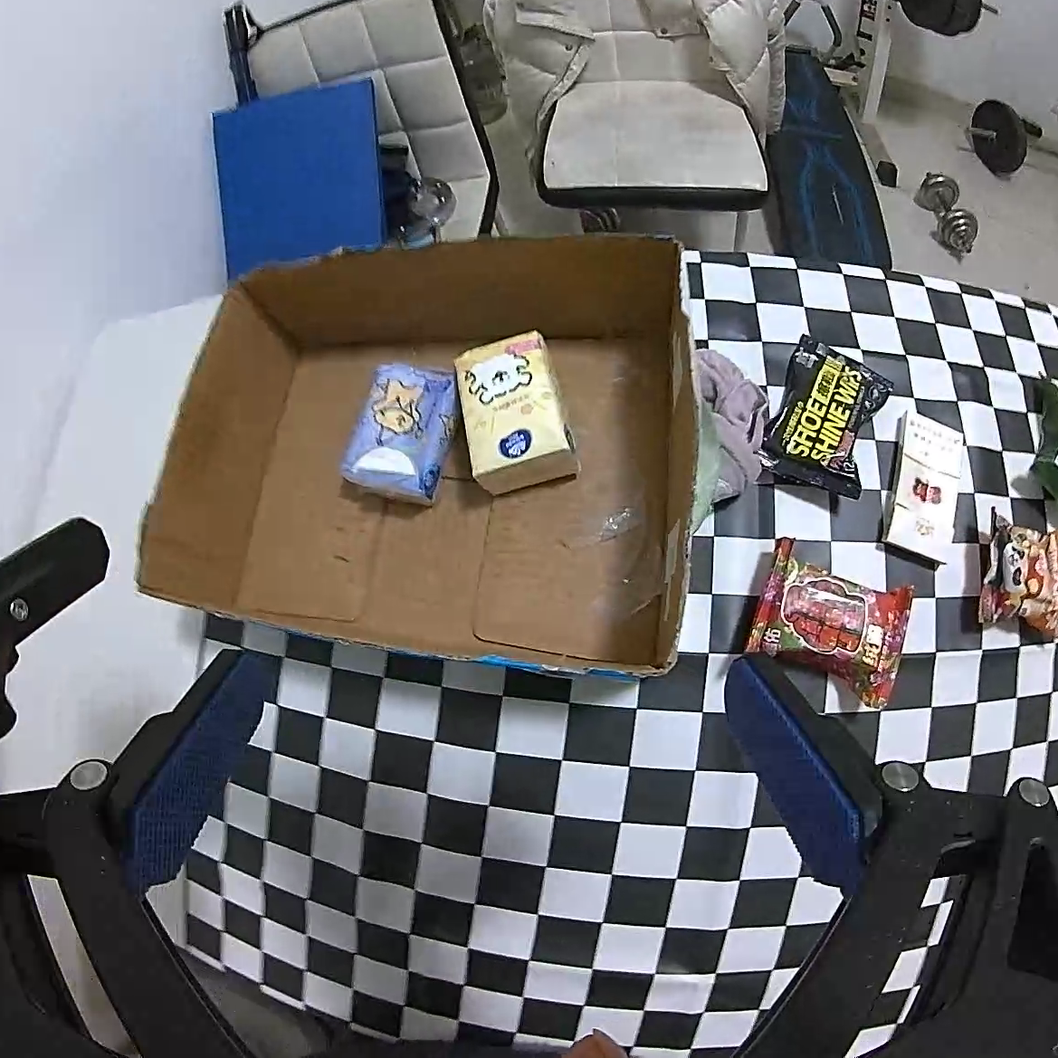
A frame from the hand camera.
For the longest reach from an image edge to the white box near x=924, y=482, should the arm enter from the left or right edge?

Left.

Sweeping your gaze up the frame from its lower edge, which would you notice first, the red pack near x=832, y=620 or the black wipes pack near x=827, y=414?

The red pack.

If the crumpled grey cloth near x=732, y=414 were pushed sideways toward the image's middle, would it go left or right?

Left.

